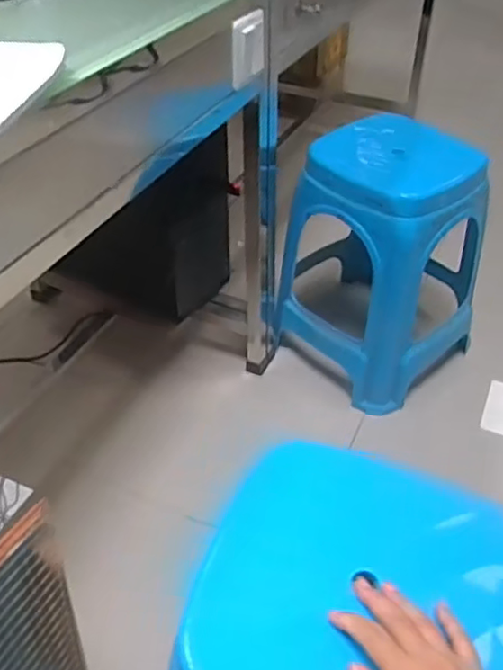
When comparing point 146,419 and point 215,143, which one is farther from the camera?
point 146,419

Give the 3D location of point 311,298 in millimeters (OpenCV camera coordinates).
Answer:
(155, -95, 1599)

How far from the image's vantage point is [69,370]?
1285 millimetres

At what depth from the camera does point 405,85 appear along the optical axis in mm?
2026

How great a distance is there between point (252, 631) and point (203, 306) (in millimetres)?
865

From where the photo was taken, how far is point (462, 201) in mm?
1062

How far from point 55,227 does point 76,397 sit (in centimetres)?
71.9

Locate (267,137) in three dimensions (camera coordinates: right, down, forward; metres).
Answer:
(0.027, -0.326, 1.033)

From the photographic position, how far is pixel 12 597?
0.490m

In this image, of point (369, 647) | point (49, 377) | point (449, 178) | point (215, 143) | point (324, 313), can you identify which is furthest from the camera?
point (324, 313)

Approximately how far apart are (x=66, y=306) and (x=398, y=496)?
3.817 ft

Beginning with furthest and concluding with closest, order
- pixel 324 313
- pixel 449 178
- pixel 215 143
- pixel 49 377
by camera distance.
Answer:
pixel 324 313, pixel 49 377, pixel 215 143, pixel 449 178

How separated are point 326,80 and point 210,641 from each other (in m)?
2.134

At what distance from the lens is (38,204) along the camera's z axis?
576mm

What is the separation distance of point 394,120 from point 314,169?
6.46 inches

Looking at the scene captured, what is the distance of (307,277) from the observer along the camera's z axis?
159.4cm

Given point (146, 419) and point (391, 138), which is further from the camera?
point (146, 419)

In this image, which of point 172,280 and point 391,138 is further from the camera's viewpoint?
point 172,280

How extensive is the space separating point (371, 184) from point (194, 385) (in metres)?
0.572

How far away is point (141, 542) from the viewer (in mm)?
997

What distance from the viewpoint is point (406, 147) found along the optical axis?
1.078 m

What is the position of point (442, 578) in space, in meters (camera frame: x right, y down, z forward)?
(0.160, 0.205, 0.513)

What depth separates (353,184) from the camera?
1.061 meters
